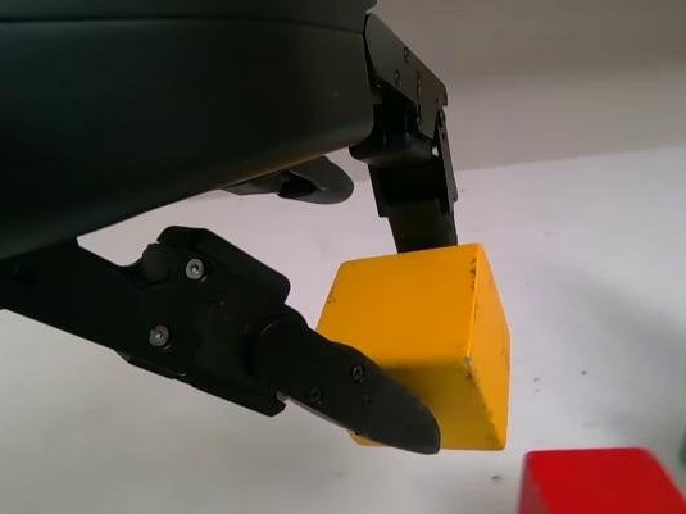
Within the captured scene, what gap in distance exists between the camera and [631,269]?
0.400 metres

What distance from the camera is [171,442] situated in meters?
0.229

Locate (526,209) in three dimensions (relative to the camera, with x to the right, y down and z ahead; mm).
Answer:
(179, -47, 495)

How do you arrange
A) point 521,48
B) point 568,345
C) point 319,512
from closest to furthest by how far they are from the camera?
point 319,512
point 568,345
point 521,48

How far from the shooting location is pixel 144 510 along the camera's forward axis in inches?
7.96

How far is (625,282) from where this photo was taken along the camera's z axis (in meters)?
0.385

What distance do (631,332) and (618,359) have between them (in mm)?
33

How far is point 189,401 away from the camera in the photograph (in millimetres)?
251

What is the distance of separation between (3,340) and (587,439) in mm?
333

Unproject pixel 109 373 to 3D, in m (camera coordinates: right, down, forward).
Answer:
(-0.126, 0.063, 0.267)

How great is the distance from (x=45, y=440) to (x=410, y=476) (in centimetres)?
16.9

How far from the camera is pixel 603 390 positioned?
290 mm

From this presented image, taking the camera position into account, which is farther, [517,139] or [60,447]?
[517,139]

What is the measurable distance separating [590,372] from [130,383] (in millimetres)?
262

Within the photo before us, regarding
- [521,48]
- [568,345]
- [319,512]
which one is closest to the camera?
[319,512]

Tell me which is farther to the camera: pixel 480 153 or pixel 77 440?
pixel 480 153

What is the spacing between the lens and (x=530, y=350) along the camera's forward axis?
31.9 cm

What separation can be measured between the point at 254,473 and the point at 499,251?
288mm

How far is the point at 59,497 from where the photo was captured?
0.678 ft

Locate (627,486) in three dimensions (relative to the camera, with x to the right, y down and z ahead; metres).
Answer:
(0.095, 0.077, 0.171)

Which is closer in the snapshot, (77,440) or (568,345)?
(77,440)

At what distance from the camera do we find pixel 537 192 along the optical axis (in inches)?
20.93
